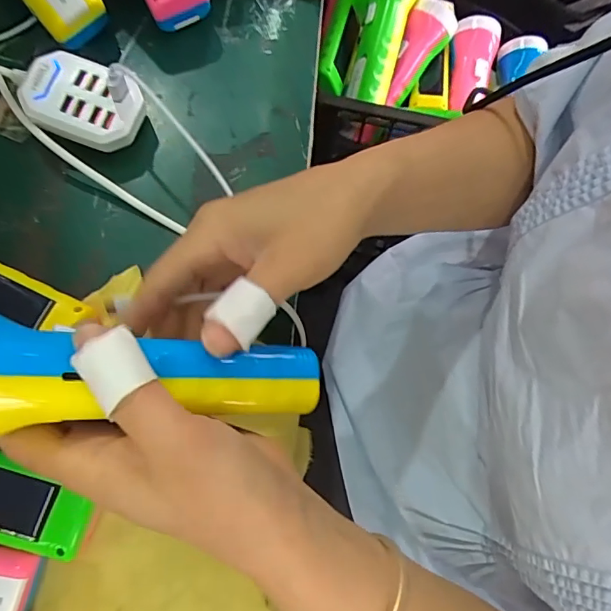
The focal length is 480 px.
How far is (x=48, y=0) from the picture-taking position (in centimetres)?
32.8

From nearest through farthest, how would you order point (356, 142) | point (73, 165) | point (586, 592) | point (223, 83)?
point (586, 592) → point (73, 165) → point (223, 83) → point (356, 142)

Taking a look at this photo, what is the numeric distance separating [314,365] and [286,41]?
0.902 feet

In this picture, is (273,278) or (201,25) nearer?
(273,278)

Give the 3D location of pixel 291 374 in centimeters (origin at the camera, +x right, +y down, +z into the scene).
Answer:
(-0.6, 3.2, 22.4)

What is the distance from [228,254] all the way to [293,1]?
0.892 ft

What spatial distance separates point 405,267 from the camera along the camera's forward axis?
435 millimetres

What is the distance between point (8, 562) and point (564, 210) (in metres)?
0.33

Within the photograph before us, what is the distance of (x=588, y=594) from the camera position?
19.7 cm

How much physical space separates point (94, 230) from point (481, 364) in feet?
0.94

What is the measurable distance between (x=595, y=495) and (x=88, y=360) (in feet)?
0.68

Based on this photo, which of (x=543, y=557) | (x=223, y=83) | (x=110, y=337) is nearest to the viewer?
(x=110, y=337)

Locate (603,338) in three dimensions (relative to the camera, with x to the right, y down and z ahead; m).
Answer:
(0.121, 0.014, 0.198)

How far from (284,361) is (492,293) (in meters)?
0.21

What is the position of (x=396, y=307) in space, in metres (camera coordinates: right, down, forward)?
(0.078, 0.002, 0.414)

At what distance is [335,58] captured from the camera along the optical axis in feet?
1.61

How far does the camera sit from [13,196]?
12.49 inches

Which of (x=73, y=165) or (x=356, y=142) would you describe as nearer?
(x=73, y=165)

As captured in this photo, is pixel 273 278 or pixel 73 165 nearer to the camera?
pixel 273 278

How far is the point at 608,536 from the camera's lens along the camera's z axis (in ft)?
0.64

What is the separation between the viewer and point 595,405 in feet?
0.69

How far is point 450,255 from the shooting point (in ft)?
1.46

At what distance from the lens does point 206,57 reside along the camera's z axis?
1.198 ft
